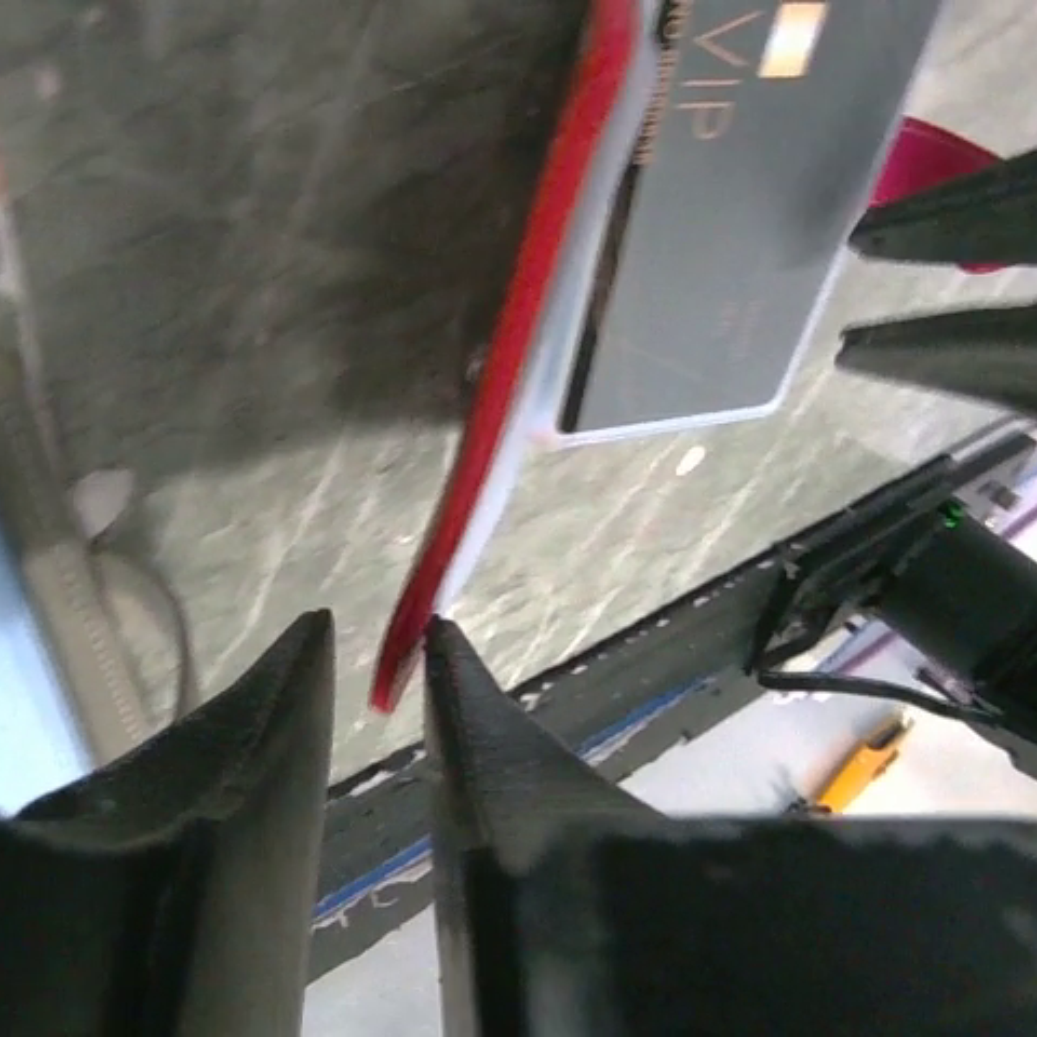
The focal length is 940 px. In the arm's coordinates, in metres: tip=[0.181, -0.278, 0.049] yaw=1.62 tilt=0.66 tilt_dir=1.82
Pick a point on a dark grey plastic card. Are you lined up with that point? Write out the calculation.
Dark grey plastic card: at (785, 74)
Spot straight below the gripper: (255, 499)
Gap right in the image ≈ 0.090 m
Gap up in the image ≈ 0.065 m
Image right, in the arm's axes = (cos(yaw), sin(yaw)) = (cos(1.62), sin(1.62)) = (-0.049, 0.999)
Image up, in the arm's axes = (-sin(yaw), cos(yaw)) = (-0.999, -0.049)
Move = gap right × image right + gap up × image up = 0.090 × (-0.049, 0.999) + 0.065 × (-0.999, -0.049) = (-0.069, 0.087) m
Target = tip + move = (0.181, -0.278) + (-0.069, 0.087) = (0.112, -0.191) m
Length of the move = √((-0.069)² + 0.087²) = 0.111 m
Lined up (within 0.02 m)? 0.111 ≥ 0.02, so no
